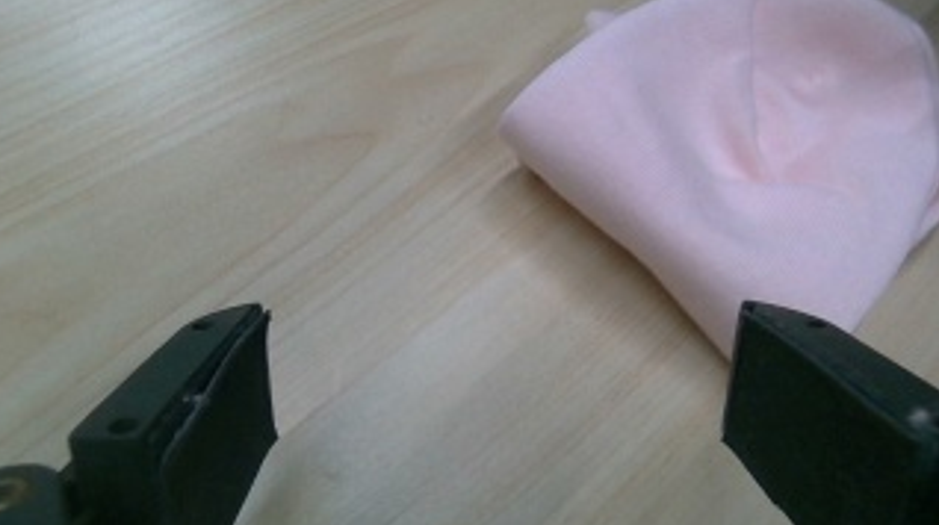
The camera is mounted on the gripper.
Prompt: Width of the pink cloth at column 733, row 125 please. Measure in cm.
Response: 7.8

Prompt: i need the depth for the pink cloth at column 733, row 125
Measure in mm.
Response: 146

